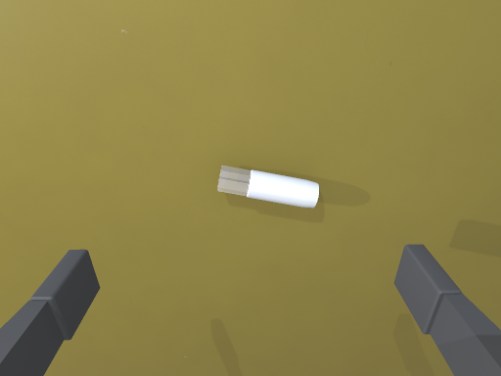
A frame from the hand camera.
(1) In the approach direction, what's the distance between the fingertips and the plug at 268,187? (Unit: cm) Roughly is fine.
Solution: 6 centimetres.
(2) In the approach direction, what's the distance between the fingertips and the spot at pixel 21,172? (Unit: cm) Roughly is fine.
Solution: 7 centimetres.
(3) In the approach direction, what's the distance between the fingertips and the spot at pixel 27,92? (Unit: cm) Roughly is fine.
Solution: 7 centimetres.
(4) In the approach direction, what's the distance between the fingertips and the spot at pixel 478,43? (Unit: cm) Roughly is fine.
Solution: 7 centimetres.
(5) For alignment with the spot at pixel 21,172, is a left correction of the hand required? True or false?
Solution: True.
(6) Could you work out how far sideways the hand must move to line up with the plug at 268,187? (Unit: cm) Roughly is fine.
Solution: 1 centimetre to the right.
